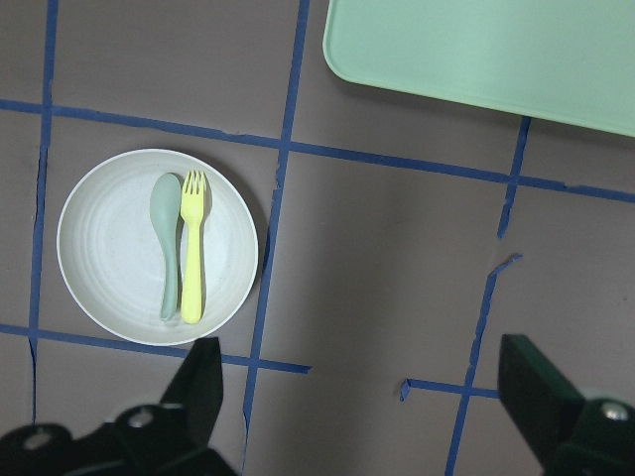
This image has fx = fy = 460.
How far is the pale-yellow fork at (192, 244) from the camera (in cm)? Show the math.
True size ~ 15.7 cm
Endpoints: (190, 323), (195, 171)
Apparent size = sqrt((195 - 190)**2 + (323 - 171)**2) = 152 px
Distance from the camera = focal length * true size / apparent size = 460 * 15.7 / 152 = 47.5 cm
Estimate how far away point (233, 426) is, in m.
0.525
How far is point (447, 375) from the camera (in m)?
0.518
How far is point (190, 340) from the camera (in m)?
0.492
